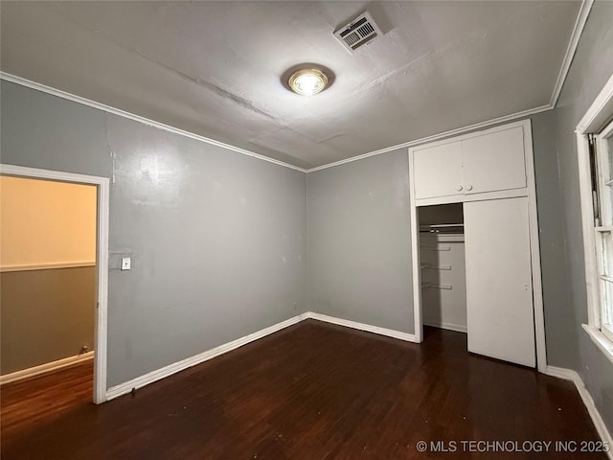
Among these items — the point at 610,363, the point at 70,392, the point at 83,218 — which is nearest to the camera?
the point at 610,363

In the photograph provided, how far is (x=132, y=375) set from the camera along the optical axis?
245 cm

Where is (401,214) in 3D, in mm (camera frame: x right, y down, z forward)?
(1349, -224, 3561)

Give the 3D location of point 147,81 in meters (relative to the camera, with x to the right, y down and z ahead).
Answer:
(-1.30, -1.21, 2.05)

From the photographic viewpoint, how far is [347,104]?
8.10ft

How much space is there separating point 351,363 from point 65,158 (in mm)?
3431

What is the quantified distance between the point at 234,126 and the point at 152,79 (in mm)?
946

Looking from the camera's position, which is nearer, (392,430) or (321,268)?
(392,430)

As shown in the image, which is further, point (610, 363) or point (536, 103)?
point (536, 103)

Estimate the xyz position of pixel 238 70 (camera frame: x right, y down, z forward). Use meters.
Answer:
(-0.52, -1.23, 1.94)

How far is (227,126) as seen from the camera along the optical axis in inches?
114

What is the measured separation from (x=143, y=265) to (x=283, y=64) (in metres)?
2.31

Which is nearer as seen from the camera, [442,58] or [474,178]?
[442,58]

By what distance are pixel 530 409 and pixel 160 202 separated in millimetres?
3876

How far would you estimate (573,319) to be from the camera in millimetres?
2361

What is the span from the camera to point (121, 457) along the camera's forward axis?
5.45 feet

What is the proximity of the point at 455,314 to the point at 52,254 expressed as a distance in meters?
5.52

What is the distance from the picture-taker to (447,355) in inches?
119

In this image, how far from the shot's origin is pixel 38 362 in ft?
9.09

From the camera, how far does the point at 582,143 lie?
5.62 feet

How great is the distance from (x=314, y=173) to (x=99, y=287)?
11.3ft

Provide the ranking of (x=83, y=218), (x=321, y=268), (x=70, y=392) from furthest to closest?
(x=321, y=268) → (x=83, y=218) → (x=70, y=392)

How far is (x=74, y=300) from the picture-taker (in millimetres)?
3105
